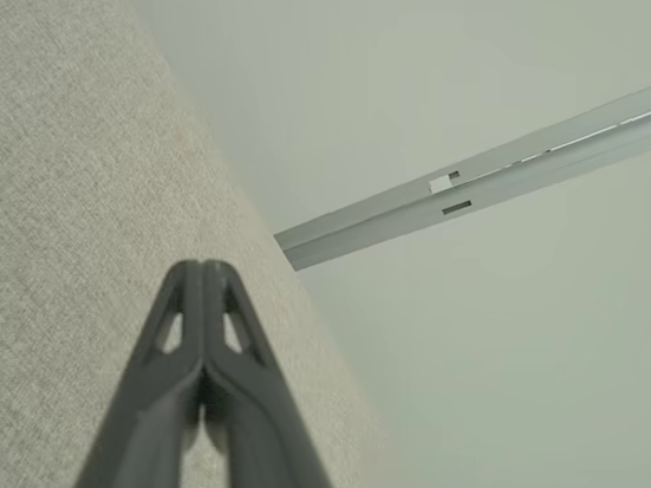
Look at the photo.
(1) Which of these two is further from the camera: pixel (102, 150), pixel (573, 151)?
Solution: Pixel (573, 151)
(2) Determine whether pixel (295, 219) or pixel (119, 441) is closer to the camera.
Solution: Pixel (119, 441)
(3) Could you figure out which of pixel (470, 187) and pixel (174, 234) is farther away?
Solution: Pixel (470, 187)
(4) please estimate depth for pixel (11, 58)
Solution: Roughly 215 mm
(5) Using depth, how far is pixel (295, 219) from pixel (119, 441)?
Solution: Roughly 741 mm
